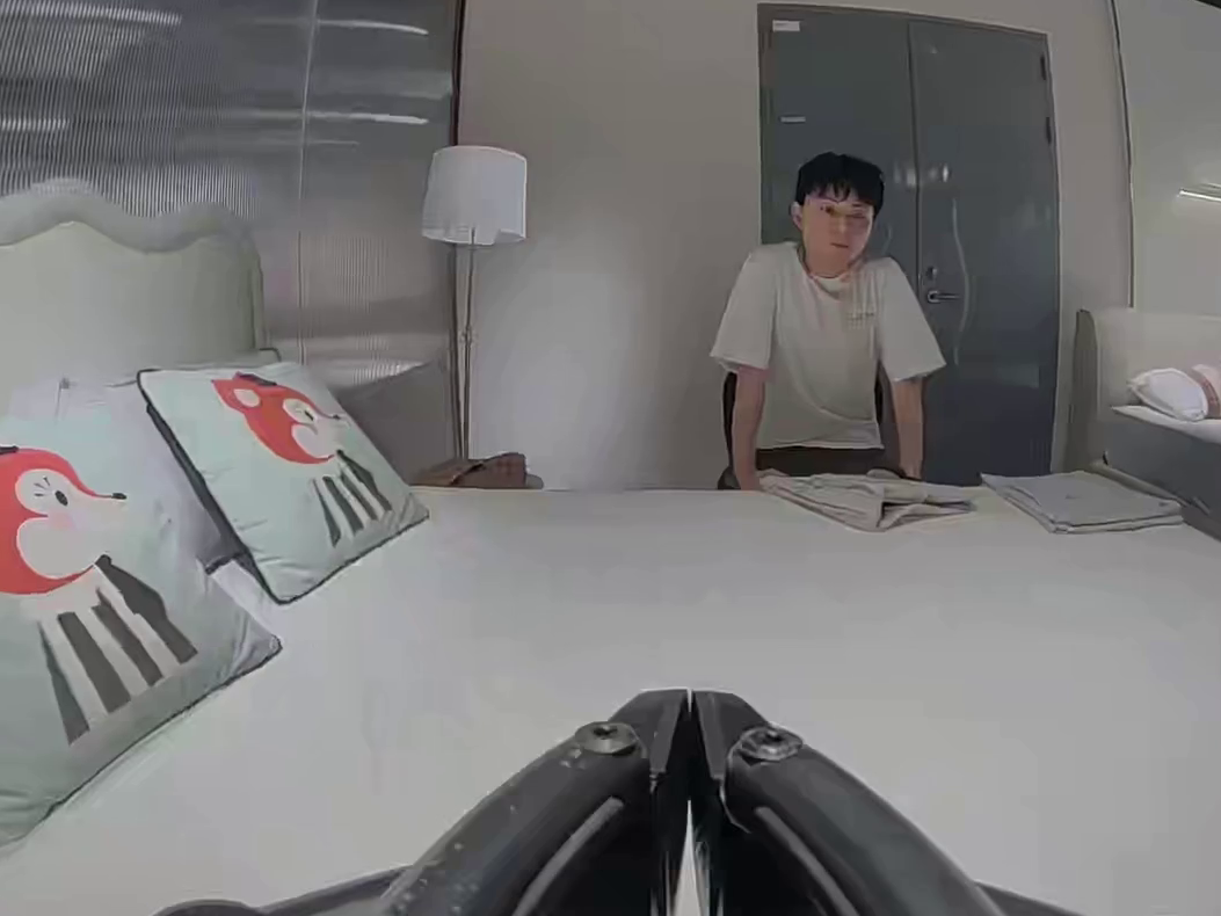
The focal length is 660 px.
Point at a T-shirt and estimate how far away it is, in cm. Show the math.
Pixel: (816, 334)
Edges: (713, 345), (937, 345)
Size in the image = 937 - 713 = 224 px
Real size ≈ 52.3 cm
Depth = focal length * real size / size in the image = 660 * 52.3 / 224 = 154.1 cm
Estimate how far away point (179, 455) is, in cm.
74.7
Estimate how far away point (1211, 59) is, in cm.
257.2
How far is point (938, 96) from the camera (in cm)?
266.9
